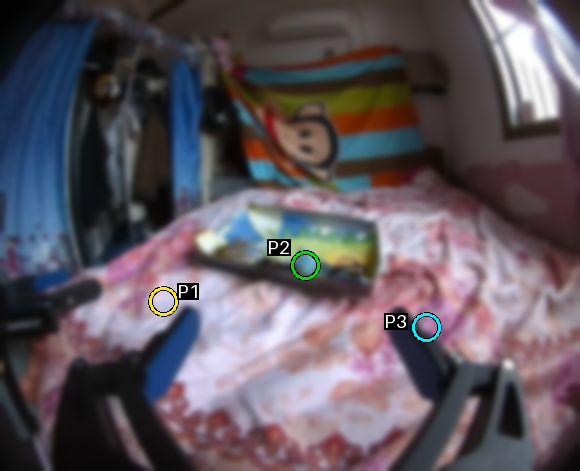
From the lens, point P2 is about 35.9 cm away.
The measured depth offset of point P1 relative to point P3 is 7.1 cm.
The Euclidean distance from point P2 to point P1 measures 24.0 cm.
